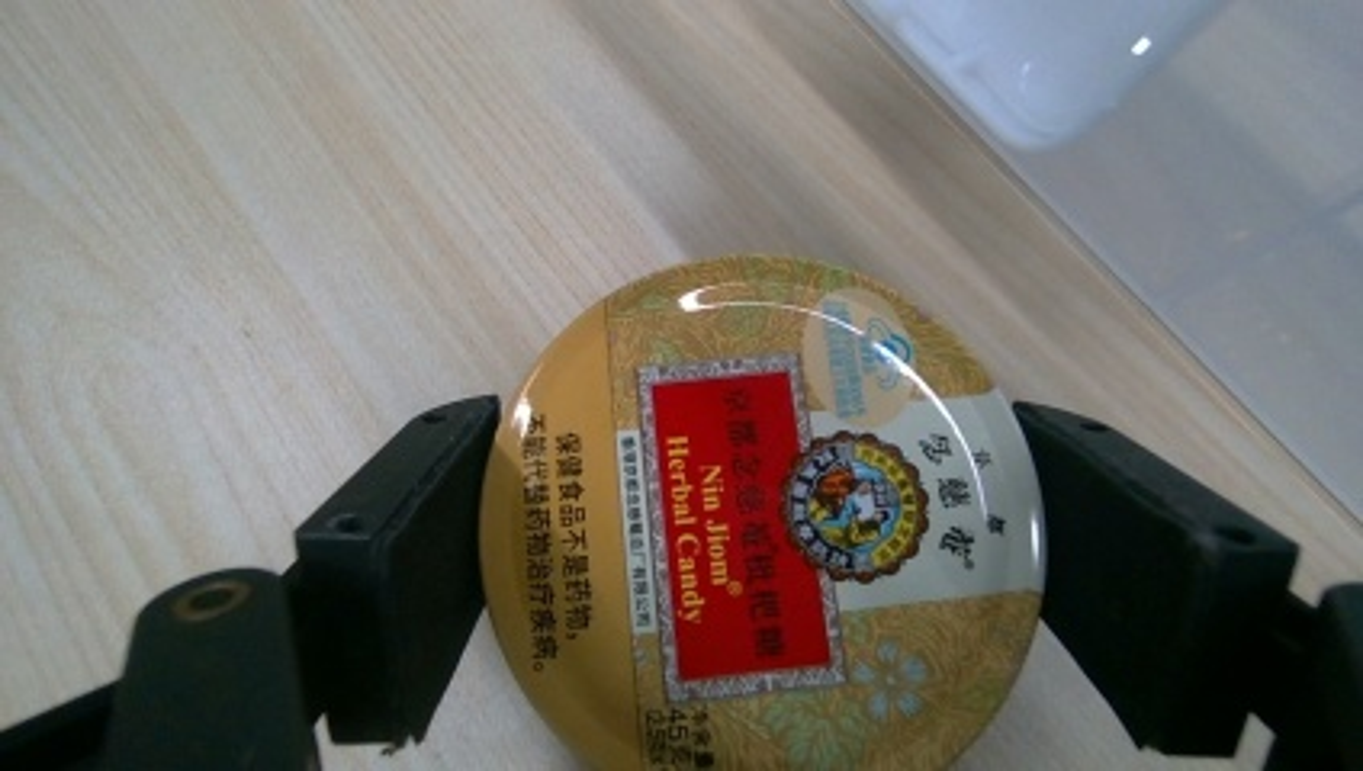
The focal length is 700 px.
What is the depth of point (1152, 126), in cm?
14.0
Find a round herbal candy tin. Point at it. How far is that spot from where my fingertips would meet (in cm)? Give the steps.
Where the fingertips would meet: at (735, 425), depth: about 11.2 cm
Round herbal candy tin: at (763, 499), depth: about 7.8 cm
Ahead = object depth - fingertip depth = 7.8 - 11.2 = -3.4 cm
Right of the fingertips: about 0.0 cm
Down from the fingertips: about 0.6 cm
Straight-line distance = sqrt(ahead^2 + right^2 + down^2) = sqrt((-3.4)^2 + 0.0^2 + 0.6^2) = 3.5 cm
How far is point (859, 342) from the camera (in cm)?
8.1
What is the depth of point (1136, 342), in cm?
12.9
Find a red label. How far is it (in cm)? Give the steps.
Position in the image: (750, 628)
Opposite edges: (720, 379), (755, 672)
Apparent span = sqrt((755 - 720)^2 + (672 - 379)^2) = 295 px
Actual span: about 3.2 cm
Depth = focal length * actual span / apparent span = 700 * 3.2 / 295 = 7.6 cm
